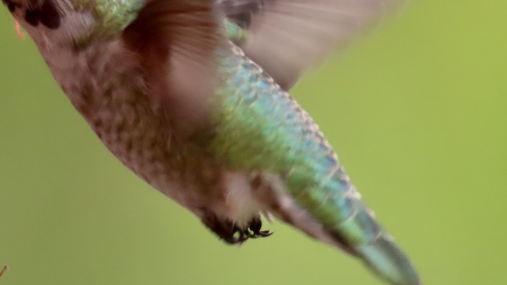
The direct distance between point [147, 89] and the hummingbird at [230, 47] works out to 16 millimeters.
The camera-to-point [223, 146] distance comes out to 233 millimeters.
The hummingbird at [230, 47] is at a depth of 229 millimeters.
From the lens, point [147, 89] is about 221 millimeters away.
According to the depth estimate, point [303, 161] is 239 millimeters from the camera.
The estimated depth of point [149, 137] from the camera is 225 millimeters.
